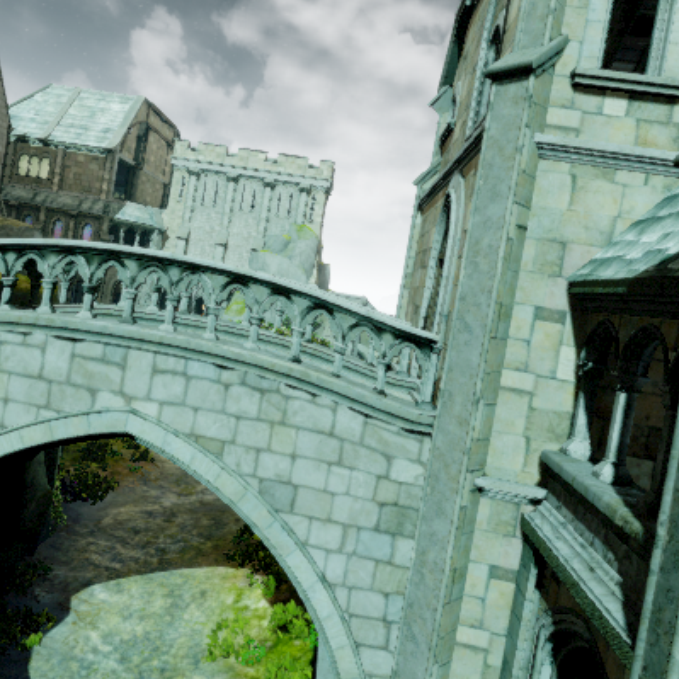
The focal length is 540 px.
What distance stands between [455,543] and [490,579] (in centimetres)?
89

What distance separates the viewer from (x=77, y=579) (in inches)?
516

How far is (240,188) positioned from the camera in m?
45.3

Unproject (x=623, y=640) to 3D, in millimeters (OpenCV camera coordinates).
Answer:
(2461, 2616, 5290)

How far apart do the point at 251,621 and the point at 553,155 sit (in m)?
11.0

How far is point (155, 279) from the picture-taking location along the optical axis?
36.9 ft

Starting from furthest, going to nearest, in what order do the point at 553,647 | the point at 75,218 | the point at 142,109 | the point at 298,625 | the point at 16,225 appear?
the point at 142,109, the point at 75,218, the point at 16,225, the point at 298,625, the point at 553,647

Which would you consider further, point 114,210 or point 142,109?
point 142,109

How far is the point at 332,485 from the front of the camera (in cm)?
828

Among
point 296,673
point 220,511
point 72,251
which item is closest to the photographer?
point 72,251

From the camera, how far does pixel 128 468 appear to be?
797 inches

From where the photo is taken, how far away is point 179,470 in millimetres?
21185

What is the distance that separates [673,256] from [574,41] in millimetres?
3684

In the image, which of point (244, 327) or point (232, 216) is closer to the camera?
point (244, 327)

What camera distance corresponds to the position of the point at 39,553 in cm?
1383

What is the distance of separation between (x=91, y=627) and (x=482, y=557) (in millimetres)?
8713

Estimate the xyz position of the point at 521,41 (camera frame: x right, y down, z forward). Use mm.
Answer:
(2492, -4153, 7472)

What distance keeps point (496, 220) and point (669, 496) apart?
12.6 feet

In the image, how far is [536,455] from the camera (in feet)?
26.1

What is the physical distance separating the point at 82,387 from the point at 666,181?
886 centimetres

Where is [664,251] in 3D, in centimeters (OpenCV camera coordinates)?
(336, -96, 595)

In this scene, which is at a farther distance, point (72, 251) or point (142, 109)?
point (142, 109)

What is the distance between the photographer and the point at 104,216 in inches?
1632
